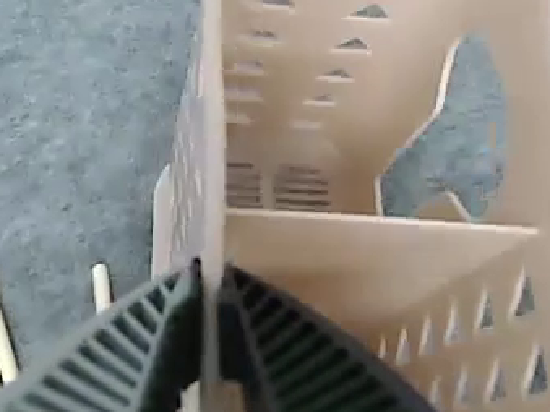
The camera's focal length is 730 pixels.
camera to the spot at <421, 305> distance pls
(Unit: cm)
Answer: Estimated at 20.7 centimetres.
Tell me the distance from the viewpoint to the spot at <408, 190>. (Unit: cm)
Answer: Approximately 31.1 centimetres.
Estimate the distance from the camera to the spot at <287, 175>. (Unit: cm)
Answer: 26.9 centimetres, roughly.
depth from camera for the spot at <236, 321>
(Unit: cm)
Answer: Close to 11.7 centimetres.
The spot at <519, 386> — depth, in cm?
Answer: That's 16.7 centimetres.
